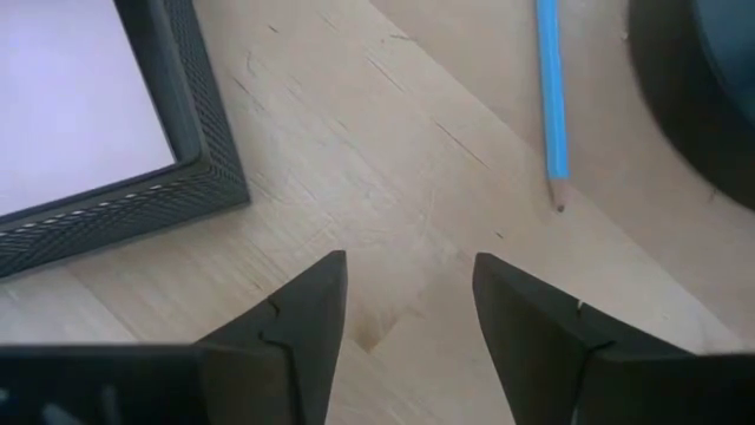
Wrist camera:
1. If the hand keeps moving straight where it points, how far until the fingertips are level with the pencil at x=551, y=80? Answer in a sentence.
The forward offset of the pencil at x=551, y=80 from the gripper's fingertips along the gripper's pointing direction is 6.5 cm.
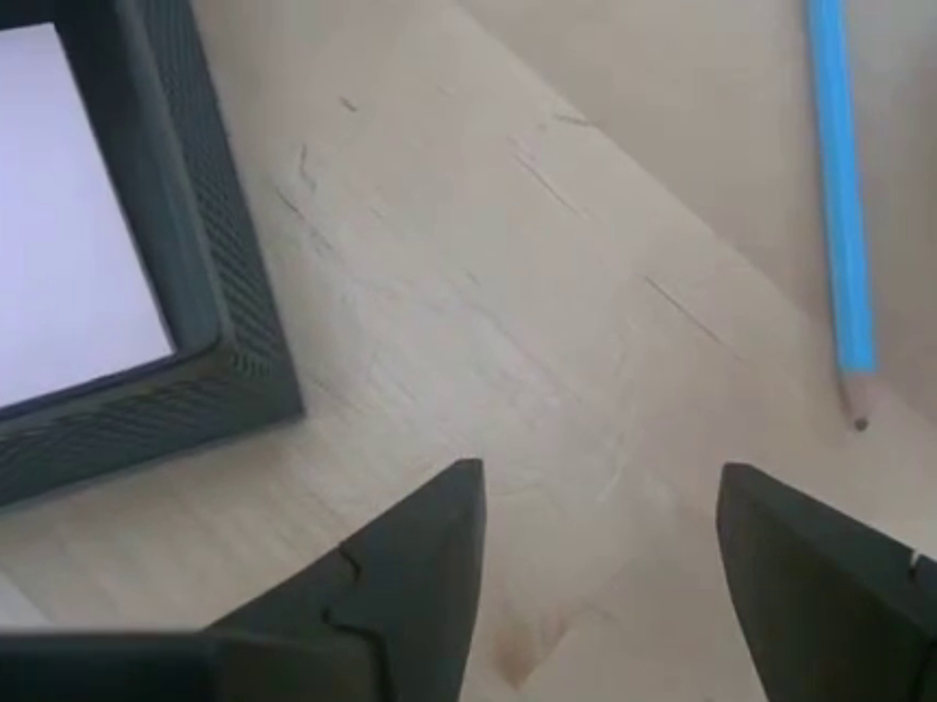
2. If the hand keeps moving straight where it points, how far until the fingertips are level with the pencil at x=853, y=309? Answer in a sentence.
The forward offset of the pencil at x=853, y=309 from the gripper's fingertips along the gripper's pointing direction is 5.3 cm.
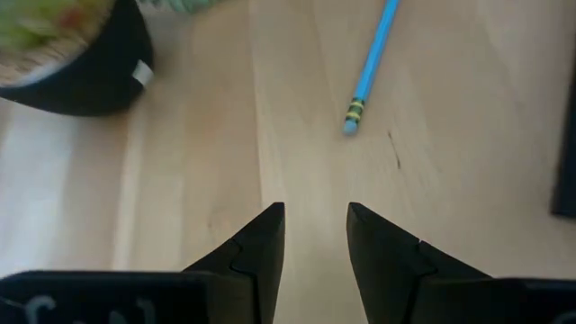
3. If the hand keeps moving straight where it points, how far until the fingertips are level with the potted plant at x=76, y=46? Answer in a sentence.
The forward offset of the potted plant at x=76, y=46 from the gripper's fingertips along the gripper's pointing direction is 6.6 cm.
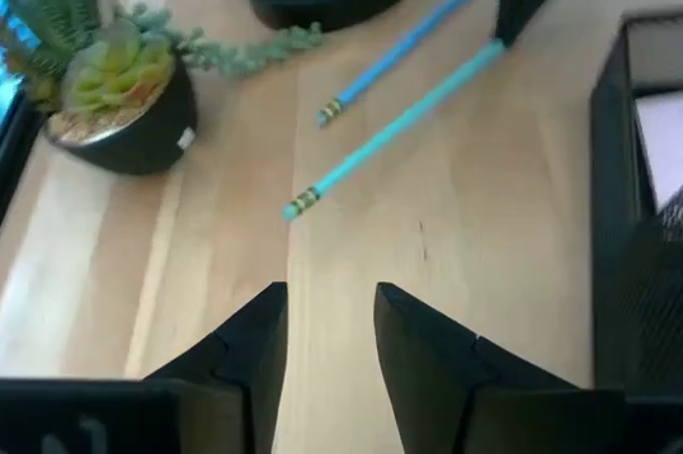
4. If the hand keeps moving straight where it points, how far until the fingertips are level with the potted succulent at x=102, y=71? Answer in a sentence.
The forward offset of the potted succulent at x=102, y=71 from the gripper's fingertips along the gripper's pointing direction is 15.4 cm.
